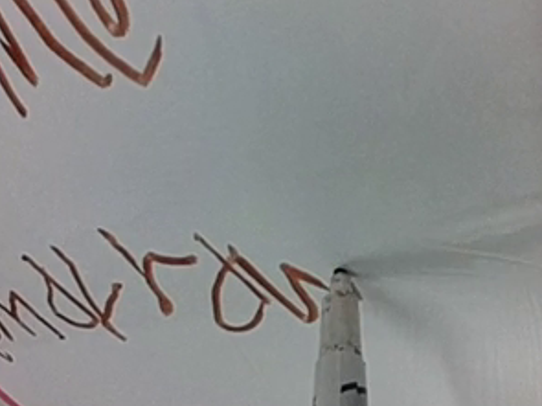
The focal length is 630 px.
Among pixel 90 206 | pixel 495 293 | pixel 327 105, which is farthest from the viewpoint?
pixel 90 206

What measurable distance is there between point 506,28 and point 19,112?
0.111 metres

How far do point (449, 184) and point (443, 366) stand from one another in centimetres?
6.5

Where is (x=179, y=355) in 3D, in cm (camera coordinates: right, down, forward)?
(-3.0, 4.9, 19.9)

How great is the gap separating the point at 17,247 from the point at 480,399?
0.478ft

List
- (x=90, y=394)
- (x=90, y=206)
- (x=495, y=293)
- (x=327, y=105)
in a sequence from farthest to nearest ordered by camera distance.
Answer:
1. (x=90, y=394)
2. (x=90, y=206)
3. (x=495, y=293)
4. (x=327, y=105)

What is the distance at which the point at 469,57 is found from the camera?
0.103m

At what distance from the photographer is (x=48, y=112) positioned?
143 mm

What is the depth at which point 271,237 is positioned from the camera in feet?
0.488

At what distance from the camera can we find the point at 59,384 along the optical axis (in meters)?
0.246

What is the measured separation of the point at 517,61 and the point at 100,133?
91 millimetres

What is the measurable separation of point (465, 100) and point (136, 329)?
130 mm

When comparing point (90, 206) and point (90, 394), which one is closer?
point (90, 206)

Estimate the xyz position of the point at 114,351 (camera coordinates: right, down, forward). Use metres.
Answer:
(-0.055, 0.051, 0.211)

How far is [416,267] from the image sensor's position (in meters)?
0.141

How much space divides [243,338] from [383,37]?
105mm

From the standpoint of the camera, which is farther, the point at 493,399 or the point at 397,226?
the point at 493,399

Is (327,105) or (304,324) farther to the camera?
(304,324)

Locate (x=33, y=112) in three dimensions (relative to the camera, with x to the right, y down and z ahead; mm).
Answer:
(-57, -21, 144)

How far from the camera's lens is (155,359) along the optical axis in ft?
0.675

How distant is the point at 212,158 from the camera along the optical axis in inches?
5.39

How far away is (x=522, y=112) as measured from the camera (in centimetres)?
10.7

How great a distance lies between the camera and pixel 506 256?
131mm
